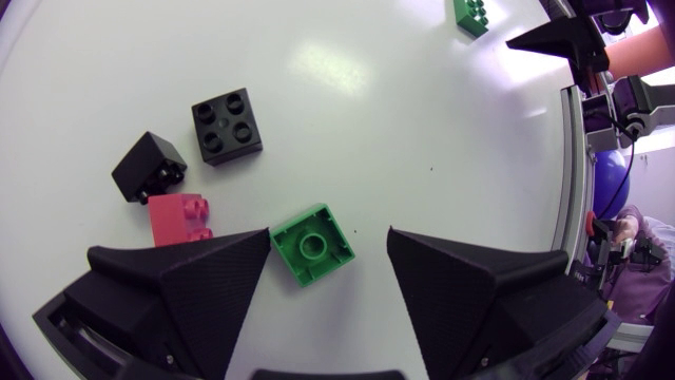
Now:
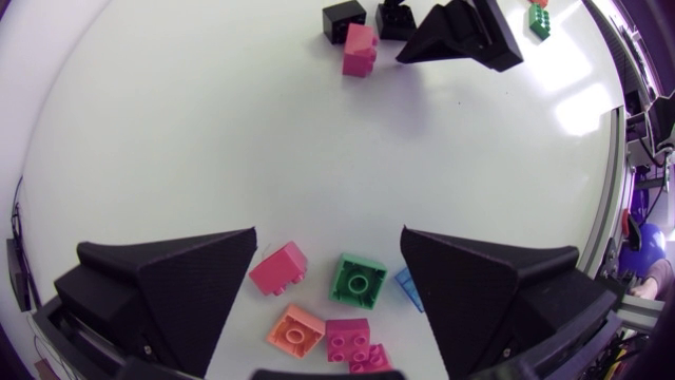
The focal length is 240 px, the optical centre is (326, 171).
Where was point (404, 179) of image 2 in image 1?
[300, 349]
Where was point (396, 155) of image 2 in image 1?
[281, 332]
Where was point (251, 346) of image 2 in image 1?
out of view
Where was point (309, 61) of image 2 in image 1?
[139, 238]
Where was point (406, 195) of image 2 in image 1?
[308, 360]
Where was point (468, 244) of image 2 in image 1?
on the gripper
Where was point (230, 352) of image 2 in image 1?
out of view
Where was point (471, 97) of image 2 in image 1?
[374, 211]
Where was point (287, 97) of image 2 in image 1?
hidden
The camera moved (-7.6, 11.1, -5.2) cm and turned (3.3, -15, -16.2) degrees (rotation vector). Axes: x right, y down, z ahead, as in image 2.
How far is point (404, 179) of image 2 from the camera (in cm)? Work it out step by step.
Match in image 1: (300, 349)
Lens distortion: too large to triangulate
Depth ≈ 17.4 cm
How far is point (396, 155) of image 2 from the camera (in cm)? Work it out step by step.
Match in image 1: (281, 332)
Lens distortion: too large to triangulate
Depth ≈ 17.6 cm
